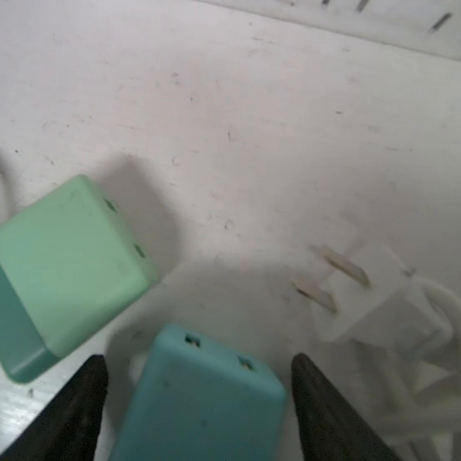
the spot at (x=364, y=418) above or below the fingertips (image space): below
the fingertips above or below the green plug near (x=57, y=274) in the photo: below
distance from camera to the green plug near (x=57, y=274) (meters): 0.078
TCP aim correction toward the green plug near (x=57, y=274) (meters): left 0.039, up 0.037
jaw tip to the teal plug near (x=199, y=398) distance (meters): 0.021
